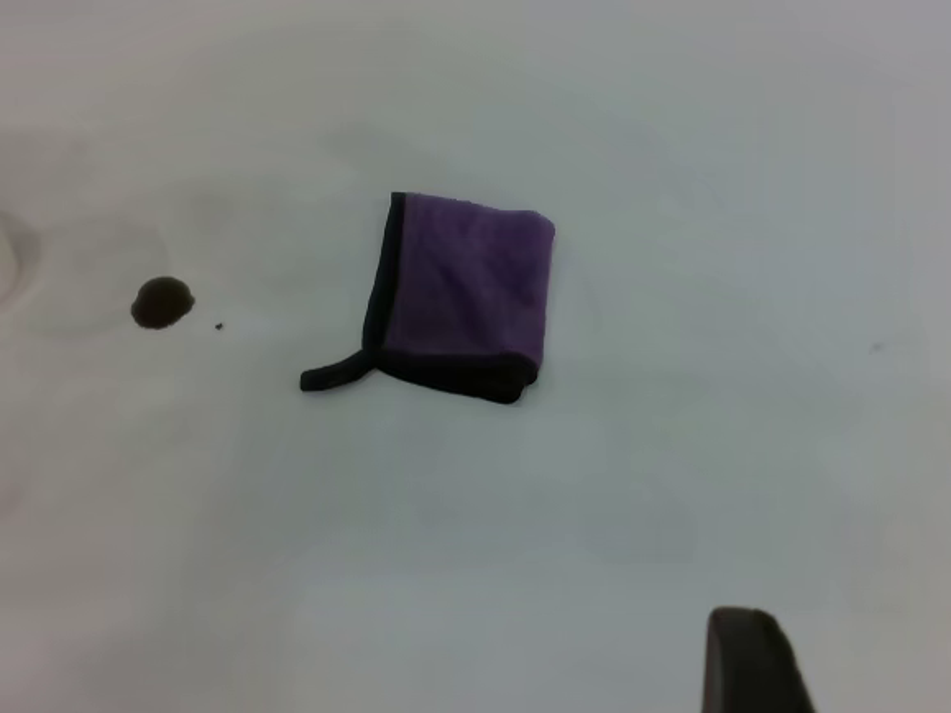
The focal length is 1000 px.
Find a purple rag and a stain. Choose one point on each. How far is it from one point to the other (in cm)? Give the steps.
Purple rag: at (457, 304), depth: about 57.2 cm
Stain: at (166, 299), depth: about 58.5 cm
Offset across the image: about 17.0 cm
Depth offset = 58.5 - 57.2 = 1.3 cm
Straight-line distance = sqrt(offset across the image^2 + depth offset^2) = sqrt(17.0^2 + 1.3^2) = 17.0 cm
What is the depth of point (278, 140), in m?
0.643
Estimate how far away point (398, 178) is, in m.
0.625
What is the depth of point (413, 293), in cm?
57.6
